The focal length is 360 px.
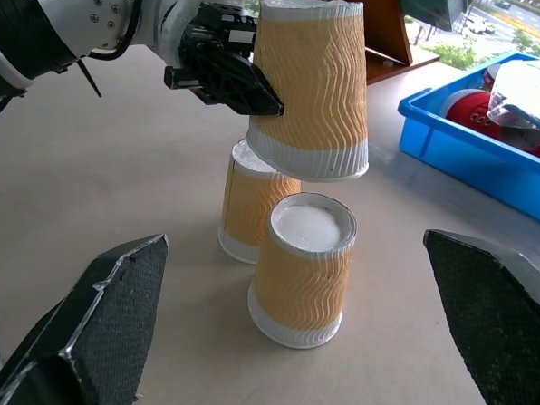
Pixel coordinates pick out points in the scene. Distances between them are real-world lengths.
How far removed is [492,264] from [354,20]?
0.156 metres

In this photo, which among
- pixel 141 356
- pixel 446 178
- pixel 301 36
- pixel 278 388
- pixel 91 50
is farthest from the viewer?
pixel 446 178

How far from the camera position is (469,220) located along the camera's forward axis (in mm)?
359

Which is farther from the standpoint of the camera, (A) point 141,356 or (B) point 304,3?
(B) point 304,3

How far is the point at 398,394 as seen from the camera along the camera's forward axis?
8.72 inches

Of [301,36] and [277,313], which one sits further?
[277,313]

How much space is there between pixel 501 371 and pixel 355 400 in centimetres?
17.3

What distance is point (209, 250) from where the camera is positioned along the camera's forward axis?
0.302m

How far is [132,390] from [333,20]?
7.07 inches

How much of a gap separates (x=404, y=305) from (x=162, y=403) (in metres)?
0.183

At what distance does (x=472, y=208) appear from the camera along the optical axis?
37.3cm

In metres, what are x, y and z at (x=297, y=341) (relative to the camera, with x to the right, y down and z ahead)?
(0.018, 0.092, 0.237)

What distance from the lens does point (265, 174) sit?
24.9cm

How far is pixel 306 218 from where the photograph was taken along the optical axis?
0.225 metres

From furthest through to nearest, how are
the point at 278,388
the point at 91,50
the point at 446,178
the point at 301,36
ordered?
the point at 446,178 → the point at 91,50 → the point at 278,388 → the point at 301,36

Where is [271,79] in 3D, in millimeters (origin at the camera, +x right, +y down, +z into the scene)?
(1, -69, 201)

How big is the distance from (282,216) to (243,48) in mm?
124

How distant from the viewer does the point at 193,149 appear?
1.346ft

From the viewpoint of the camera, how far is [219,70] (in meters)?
0.220

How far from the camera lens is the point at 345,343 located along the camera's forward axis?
0.805ft

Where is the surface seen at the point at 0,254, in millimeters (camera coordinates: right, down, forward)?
(-217, 42, 279)

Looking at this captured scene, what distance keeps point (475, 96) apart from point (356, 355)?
0.356 meters

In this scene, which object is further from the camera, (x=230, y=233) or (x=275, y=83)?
(x=230, y=233)
